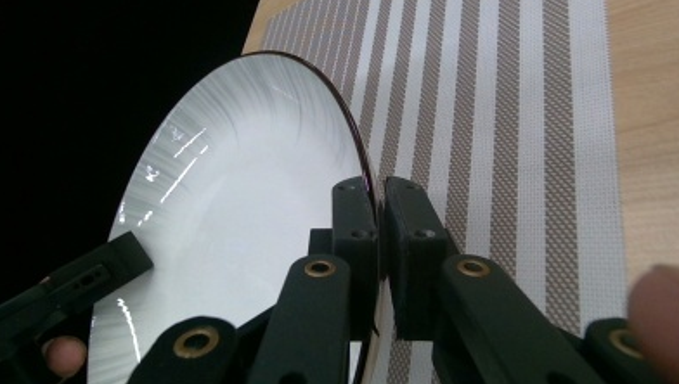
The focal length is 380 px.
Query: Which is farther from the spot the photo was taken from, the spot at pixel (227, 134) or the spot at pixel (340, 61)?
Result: the spot at pixel (340, 61)
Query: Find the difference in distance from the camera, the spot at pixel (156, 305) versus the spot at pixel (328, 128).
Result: 2.3 inches
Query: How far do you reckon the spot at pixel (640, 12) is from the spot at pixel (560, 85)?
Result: 1.6 inches
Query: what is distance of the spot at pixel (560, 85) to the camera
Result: 6.7 inches
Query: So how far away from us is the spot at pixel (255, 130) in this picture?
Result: 6.9 inches
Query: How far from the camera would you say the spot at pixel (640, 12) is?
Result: 6.2 inches
